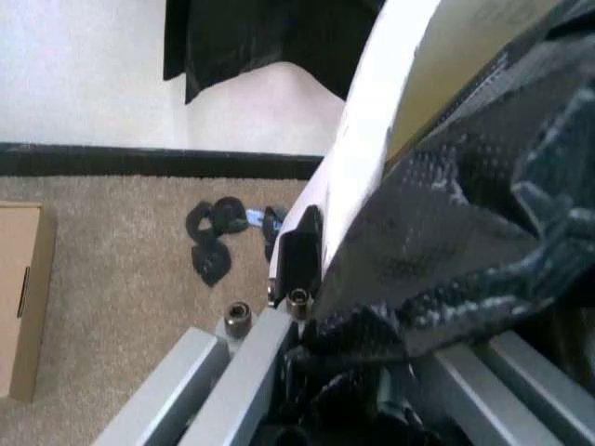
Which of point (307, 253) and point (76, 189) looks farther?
point (76, 189)

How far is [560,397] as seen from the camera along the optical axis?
0.203 ft

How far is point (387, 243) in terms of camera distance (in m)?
0.06

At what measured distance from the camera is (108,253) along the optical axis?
47.0 cm

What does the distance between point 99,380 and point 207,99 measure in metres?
0.33

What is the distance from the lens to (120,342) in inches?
16.74

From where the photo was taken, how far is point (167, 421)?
2.42 inches

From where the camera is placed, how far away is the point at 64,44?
356 mm

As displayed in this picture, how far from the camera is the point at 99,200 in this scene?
496 millimetres

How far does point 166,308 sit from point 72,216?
185 mm

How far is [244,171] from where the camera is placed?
59.9 centimetres

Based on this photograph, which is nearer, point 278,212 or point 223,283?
point 223,283

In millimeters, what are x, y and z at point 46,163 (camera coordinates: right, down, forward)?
(-389, -71, 464)

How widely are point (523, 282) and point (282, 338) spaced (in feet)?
0.17

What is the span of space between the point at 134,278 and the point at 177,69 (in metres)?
0.27

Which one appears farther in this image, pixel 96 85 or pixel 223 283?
pixel 223 283

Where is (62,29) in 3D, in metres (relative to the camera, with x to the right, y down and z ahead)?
(-0.270, -0.170, 0.345)
